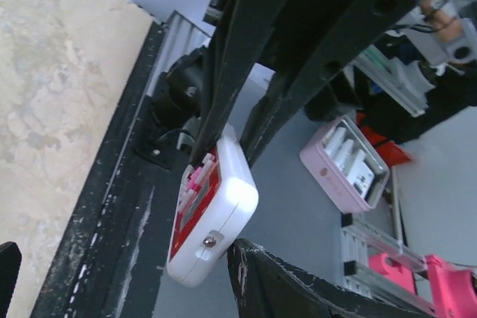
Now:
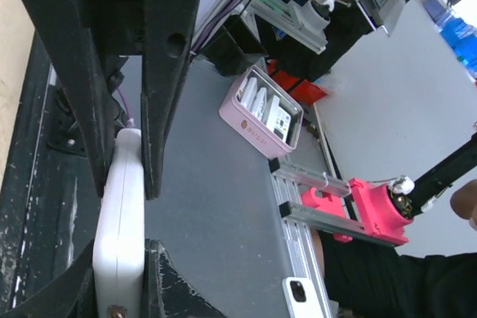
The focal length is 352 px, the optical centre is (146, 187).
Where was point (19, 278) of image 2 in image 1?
[84, 266]
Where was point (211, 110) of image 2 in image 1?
[292, 150]
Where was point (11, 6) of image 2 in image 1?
[126, 18]
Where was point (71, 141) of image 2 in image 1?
[156, 151]
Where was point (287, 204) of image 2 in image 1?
[353, 263]
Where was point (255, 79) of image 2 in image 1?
[343, 129]
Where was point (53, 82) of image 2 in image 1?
[150, 94]
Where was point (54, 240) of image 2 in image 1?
[122, 240]
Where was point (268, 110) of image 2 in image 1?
[351, 163]
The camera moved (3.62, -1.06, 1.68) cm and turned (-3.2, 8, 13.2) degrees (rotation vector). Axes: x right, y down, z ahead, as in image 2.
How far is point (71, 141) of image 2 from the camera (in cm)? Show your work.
In image 1: (156, 151)
Lens distortion: small
With the camera's turn undone = (156, 151) rotated by (3.2, -8, -13.2) degrees = (96, 135)
Parallax in x = 96 − 71 = 25 px
Pixels from centre = 96 − 146 = -50 px
Depth = (focal length × move right − pixels from centre × move ahead) / parallax = (352 × 3.62 − (-50) × 1.68) / 25 = (1274.24 − (-84)) / 25 = 1358.24 / 25 = 54.3 cm
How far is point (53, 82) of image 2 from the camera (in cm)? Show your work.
In image 1: (150, 94)
Lens distortion: small
With the camera's turn undone = (150, 94) rotated by (3.2, -8, -13.2) degrees = (76, 79)
Parallax in x = 76 − 53 = 23 px
Pixels from centre = 76 − 146 = -70 px
Depth = (focal length × move right − pixels from centre × move ahead) / parallax = (352 × 3.62 − (-70) × 1.68) / 23 = (1274.24 − (-117.6)) / 23 = 1391.84 / 23 = 60.5 cm
